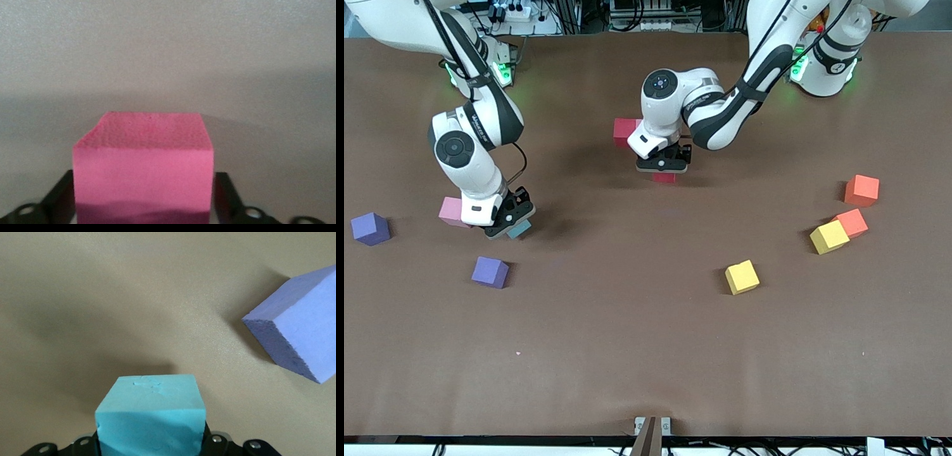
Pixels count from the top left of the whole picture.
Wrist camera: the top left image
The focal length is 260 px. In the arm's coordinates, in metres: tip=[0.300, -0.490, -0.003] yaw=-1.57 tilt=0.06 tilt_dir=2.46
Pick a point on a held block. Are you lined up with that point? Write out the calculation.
Held block: at (142, 174)
Spot straight below the gripper: (147, 187)
Error right in the image ~ 0.004 m
Error up in the image ~ 0.033 m
Image right, in the arm's axes = (cos(yaw), sin(yaw)) = (cos(-1.57), sin(-1.57)) = (0.001, -1.000)
Image up, in the arm's axes = (-sin(yaw), cos(yaw)) = (1.000, 0.001)
Move = error right * image right + error up * image up = 0.004 * (0.001, -1.000) + 0.033 * (1.000, 0.001) = (0.033, -0.004) m
New position = tip + move = (0.300, -0.490) + (0.033, -0.004) = (0.333, -0.494) m
Distance to move = sqrt(0.033**2 + (-0.004)**2) = 0.033 m
Lined up (within 0.02 m)? 0.033 >= 0.02, so no
